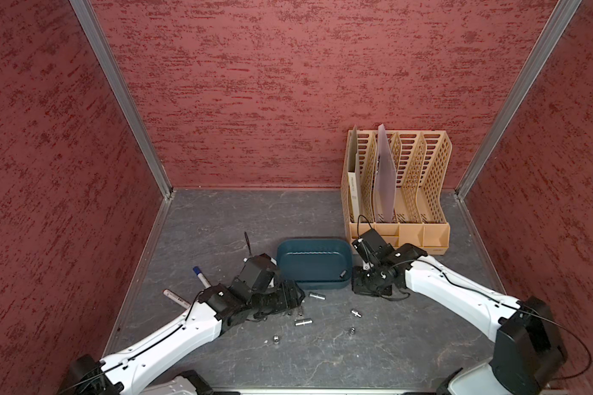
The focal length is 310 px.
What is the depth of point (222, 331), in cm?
56.9
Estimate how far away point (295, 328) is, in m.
0.88
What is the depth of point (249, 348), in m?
0.85
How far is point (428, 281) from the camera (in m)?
0.55
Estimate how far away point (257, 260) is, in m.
0.64
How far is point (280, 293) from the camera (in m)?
0.72
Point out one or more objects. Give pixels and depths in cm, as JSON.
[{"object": "white folder in organizer", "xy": [354, 183], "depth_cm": 88.3}, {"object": "purple folder in organizer", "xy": [383, 207], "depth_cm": 117.1}]
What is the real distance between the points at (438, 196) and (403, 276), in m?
0.59
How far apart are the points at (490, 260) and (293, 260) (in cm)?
69.7
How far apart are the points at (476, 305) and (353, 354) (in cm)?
44.5
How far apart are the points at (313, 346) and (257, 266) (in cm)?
37.2
